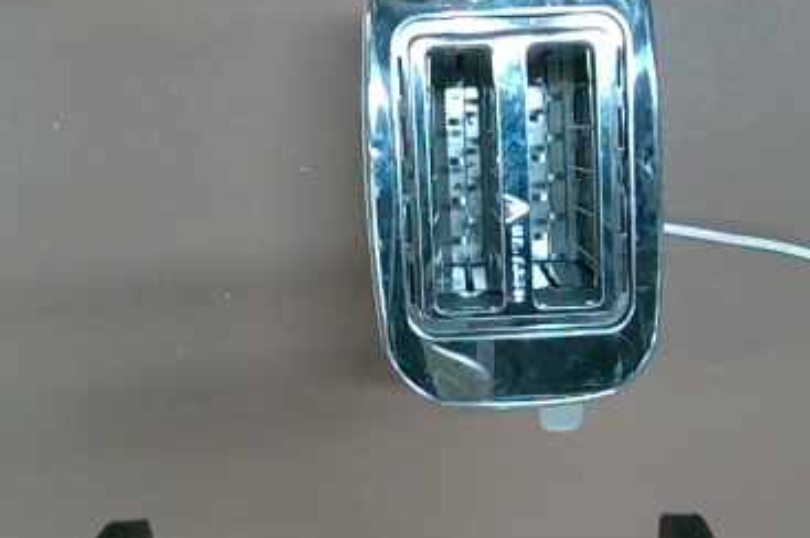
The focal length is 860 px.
toaster in view = Y
